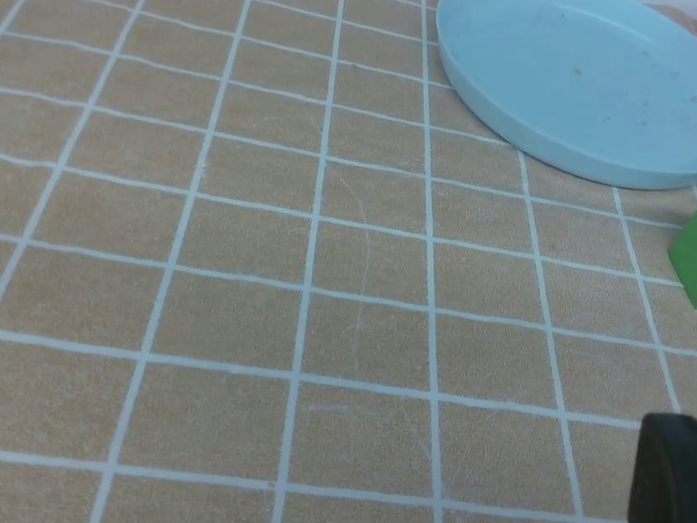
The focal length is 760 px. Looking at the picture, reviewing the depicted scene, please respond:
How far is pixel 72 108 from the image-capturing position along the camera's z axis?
31.8 cm

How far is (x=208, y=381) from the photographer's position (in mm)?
243

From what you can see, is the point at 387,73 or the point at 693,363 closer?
the point at 693,363

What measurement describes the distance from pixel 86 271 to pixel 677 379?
0.725 feet

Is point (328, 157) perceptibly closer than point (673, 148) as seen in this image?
Yes

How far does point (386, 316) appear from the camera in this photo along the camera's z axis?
277mm

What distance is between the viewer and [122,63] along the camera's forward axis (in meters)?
0.346

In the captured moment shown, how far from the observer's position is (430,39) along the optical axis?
424 mm

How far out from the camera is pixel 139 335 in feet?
0.821

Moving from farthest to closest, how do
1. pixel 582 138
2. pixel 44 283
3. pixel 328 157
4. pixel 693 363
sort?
pixel 582 138, pixel 328 157, pixel 693 363, pixel 44 283

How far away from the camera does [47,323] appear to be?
0.246 m

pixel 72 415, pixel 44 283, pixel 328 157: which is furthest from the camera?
pixel 328 157

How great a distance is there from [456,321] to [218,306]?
88 mm

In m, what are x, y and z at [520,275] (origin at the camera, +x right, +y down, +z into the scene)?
(0.071, 0.006, 0.308)

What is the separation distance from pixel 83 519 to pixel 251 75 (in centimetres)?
22.1

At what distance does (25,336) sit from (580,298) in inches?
8.06

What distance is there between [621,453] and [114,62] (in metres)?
0.265

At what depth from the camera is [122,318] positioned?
25.3 cm

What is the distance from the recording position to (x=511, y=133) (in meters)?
0.364

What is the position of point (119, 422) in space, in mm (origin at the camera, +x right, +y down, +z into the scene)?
(-66, 47, 228)

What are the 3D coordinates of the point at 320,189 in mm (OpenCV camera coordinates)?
(-11, -30, 318)

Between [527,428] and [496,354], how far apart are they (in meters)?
0.031

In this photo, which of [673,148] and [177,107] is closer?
[177,107]
